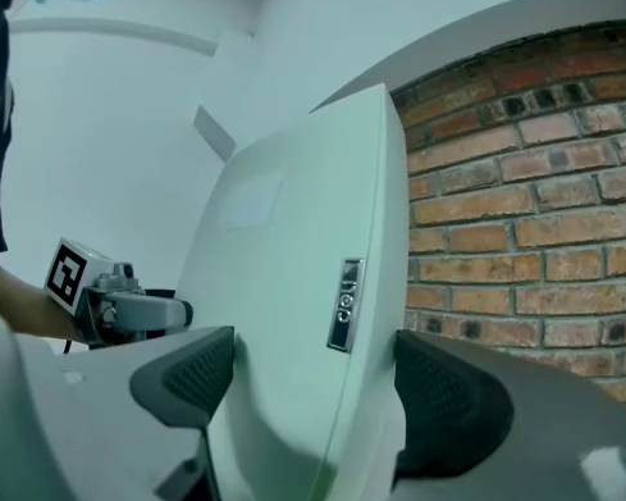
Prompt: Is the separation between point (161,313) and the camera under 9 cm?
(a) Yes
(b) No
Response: (b)

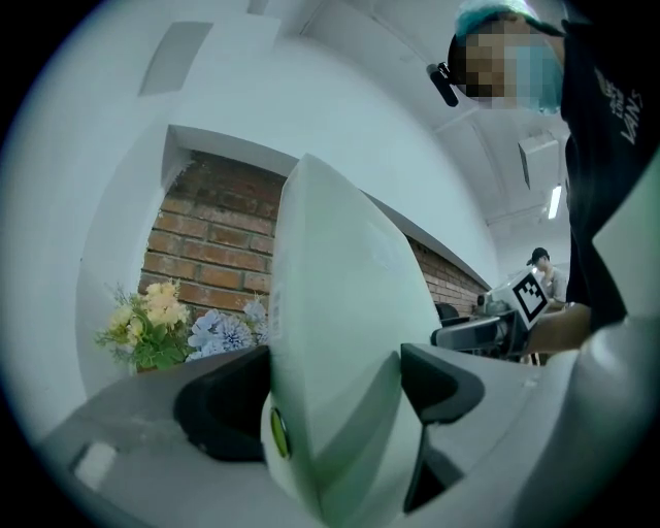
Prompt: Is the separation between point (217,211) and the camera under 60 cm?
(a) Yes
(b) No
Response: (a)

